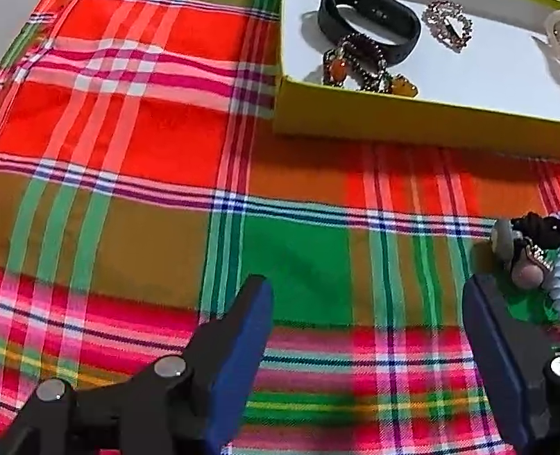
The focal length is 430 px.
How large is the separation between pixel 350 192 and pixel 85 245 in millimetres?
115

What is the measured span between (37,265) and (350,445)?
0.439ft

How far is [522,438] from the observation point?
0.211 ft

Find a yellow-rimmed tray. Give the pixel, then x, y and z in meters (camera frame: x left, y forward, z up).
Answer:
(463, 120), at (-0.084, 0.181, 0.049)

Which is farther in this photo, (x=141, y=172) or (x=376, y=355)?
(x=141, y=172)

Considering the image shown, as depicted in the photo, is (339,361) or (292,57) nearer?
(339,361)

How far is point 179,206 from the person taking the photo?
0.17m

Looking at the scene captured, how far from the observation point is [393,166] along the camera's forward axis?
0.643 ft

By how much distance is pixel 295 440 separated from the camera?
0.440ft

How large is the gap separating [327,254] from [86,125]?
0.410ft

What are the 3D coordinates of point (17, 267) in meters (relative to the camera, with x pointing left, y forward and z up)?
(0.107, 0.149, -0.019)

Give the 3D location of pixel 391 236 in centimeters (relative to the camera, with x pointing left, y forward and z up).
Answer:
(-4.7, 17.8, -0.4)

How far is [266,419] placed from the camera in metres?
0.14

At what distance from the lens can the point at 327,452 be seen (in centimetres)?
13.2

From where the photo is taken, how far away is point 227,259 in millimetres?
165

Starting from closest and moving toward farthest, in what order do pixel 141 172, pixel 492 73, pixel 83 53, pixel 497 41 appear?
1. pixel 141 172
2. pixel 83 53
3. pixel 492 73
4. pixel 497 41

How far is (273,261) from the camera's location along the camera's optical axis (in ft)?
0.55

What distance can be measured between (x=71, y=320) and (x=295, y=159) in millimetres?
119

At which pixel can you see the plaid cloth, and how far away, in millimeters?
(109, 148), 180 millimeters

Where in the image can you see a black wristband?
(369, 26)

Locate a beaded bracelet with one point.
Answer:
(362,68)
